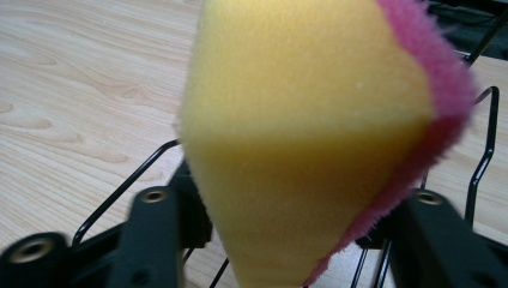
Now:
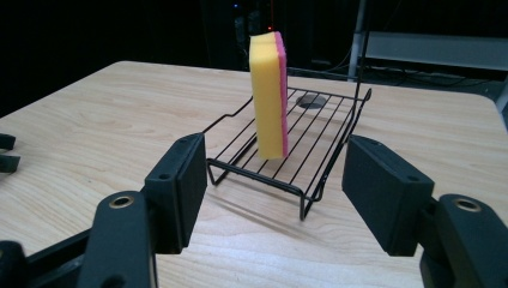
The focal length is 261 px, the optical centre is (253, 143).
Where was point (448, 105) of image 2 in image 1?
out of view
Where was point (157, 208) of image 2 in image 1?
on the gripper
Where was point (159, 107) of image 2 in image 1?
[72, 68]
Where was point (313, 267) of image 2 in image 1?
out of view
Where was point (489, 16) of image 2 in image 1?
out of view
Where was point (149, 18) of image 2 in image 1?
out of view
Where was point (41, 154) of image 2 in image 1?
out of view
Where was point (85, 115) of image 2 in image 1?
out of view
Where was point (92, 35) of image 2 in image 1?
out of view
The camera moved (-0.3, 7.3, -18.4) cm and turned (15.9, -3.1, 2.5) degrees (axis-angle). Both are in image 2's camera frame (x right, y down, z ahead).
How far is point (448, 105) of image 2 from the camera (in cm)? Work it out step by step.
Same point in image 1: out of view, so can't triangulate
Estimated depth ≈ 38.0 cm
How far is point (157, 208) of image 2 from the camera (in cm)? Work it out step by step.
Same point in image 1: it moves with the camera, so can't triangulate
Estimated depth ≈ 7.0 cm
